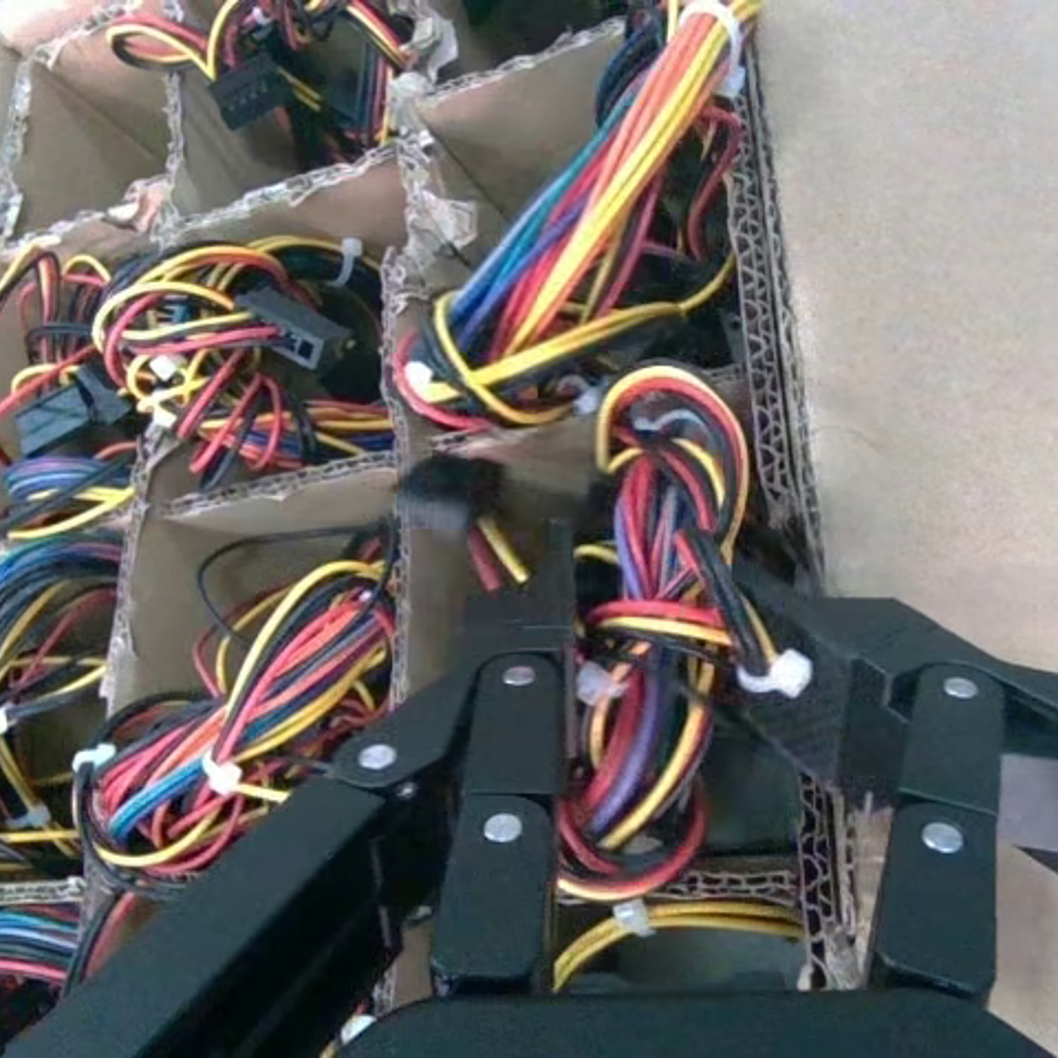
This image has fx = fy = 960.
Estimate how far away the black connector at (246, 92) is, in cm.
28.9
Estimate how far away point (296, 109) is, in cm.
30.6
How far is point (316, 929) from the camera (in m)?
0.095
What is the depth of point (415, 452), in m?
0.205
